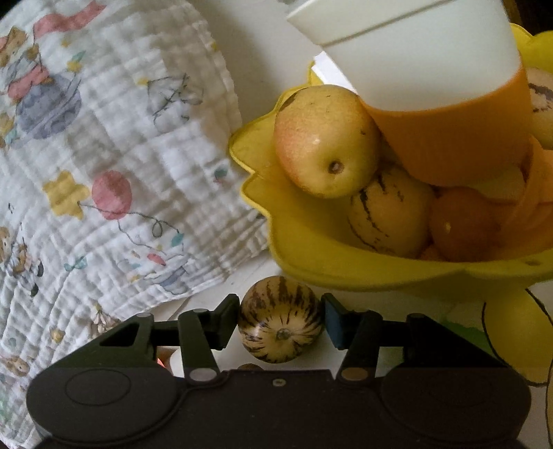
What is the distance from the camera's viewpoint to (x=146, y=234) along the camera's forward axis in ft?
0.42

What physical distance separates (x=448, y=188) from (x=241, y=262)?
0.13 m

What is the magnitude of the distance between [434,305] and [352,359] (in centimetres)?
9.2

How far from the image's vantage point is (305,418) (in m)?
0.04

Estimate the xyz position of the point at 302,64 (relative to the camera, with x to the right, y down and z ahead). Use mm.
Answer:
(17, -130, 162)

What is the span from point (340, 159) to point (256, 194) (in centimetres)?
3.9

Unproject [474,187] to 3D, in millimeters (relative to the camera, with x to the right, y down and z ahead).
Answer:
(83, -21, 86)

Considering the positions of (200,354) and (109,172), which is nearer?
(200,354)

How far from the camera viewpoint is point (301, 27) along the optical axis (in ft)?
0.22

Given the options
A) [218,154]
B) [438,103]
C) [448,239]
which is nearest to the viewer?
[438,103]

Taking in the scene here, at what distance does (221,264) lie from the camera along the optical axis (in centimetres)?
15.9

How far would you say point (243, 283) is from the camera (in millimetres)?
218

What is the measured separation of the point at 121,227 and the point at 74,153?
0.163 ft

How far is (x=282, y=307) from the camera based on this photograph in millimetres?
125

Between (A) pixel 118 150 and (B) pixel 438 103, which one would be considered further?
(A) pixel 118 150

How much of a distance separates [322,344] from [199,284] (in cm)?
8.7

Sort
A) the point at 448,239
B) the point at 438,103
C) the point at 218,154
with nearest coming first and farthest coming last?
the point at 438,103 → the point at 448,239 → the point at 218,154

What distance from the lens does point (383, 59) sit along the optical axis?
58 mm

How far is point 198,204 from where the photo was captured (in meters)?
0.14

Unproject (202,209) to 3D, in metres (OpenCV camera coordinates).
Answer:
(-0.044, -0.016, 0.142)

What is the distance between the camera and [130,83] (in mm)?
93

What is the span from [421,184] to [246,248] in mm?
112
